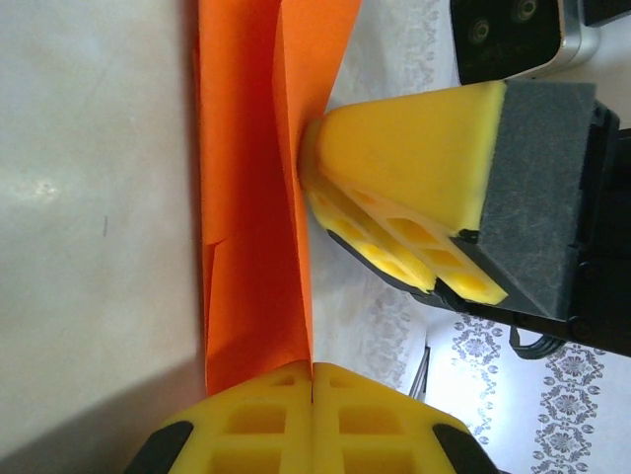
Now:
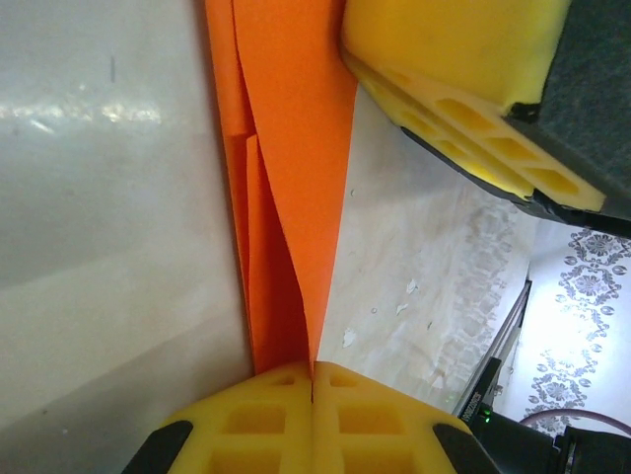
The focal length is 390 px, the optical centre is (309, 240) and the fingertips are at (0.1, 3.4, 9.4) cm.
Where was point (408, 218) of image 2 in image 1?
[326, 310]
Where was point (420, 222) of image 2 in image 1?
[336, 311]
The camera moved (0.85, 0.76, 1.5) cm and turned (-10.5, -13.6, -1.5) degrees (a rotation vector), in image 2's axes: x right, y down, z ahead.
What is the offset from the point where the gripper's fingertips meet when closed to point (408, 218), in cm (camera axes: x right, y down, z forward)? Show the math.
Same point in image 1: (326, 310)
Lens distortion: small
Corrected for the turn = (326, 310) rotated by (10.5, 13.6, 1.5) degrees = (420, 240)
Parallax in y = 240 − 218 = 22 px
Pixels from centre = 240 − 240 = 0 px
Depth = (focal length × move down − pixels from centre × move ahead) ÷ parallax = (390 × 0.76 − 0 × 1.5) ÷ 22 = (296.4 − 0) ÷ 22 = 296.4 ÷ 22 = 13.5 cm
Right of the camera = (x − centre x) × depth ÷ focal length = (408 − 309) × 13.5 ÷ 390 = 3.4 cm
Down from the camera = (y − centre y) × depth ÷ focal length = (218 − 240) × 13.5 ÷ 390 = -0.8 cm
Offset = (right, down, depth) − fingertips = (3.4, -0.8, 13.5) − (0.1, 3.4, 9.4) = (3.3, -4.2, 4.1) cm
Between the fingers? no
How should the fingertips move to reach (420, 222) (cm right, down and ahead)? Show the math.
Same point in image 1: (336, 311)
Lens distortion: small
Corrected for the turn = (336, 311) rotated by (10.5, 13.6, 1.5) degrees = (430, 242)
Parallax in y = 242 − 222 = 20 px
Pixels from centre = 242 − 240 = 2 px
Depth = (focal length × move down − pixels from centre × move ahead) ÷ parallax = (390 × 0.76 − 2 × 1.5) ÷ 20 = (296.4 − 3) ÷ 20 = 293.4 ÷ 20 = 14.7 cm
Right of the camera = (x − centre x) × depth ÷ focal length = (420 − 309) × 14.7 ÷ 390 = 4.2 cm
Down from the camera = (y − centre y) × depth ÷ focal length = (222 − 240) × 14.7 ÷ 390 = -0.7 cm
Offset = (right, down, depth) − fingertips = (4.2, -0.7, 14.7) − (0.1, 3.4, 9.4) = (4.1, -4.1, 5.3) cm
Between the fingers? no
